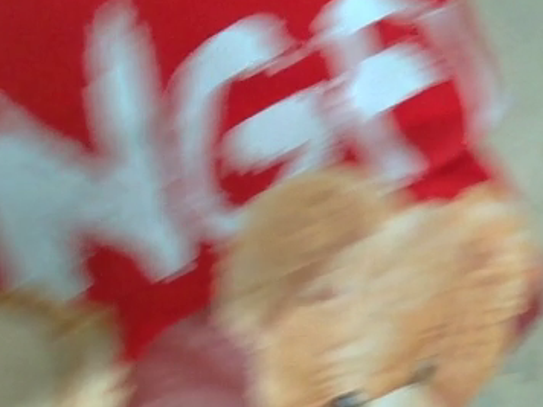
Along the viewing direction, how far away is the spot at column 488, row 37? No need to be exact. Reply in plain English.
24 centimeters.

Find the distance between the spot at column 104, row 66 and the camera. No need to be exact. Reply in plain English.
Roughly 15 centimeters from the viewpoint.

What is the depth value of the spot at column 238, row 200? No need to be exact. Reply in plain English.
I'd estimate 16 centimeters.

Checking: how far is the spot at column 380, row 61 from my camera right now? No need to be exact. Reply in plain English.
Looks like 18 centimeters.

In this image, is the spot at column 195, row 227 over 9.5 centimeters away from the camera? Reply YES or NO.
YES

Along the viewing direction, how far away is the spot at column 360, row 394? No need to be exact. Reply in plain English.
It's about 17 centimeters away.

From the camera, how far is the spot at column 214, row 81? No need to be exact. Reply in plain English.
Somewhere near 16 centimeters.

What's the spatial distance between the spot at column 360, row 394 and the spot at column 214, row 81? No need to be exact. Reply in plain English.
Somewhere around 10 centimeters.

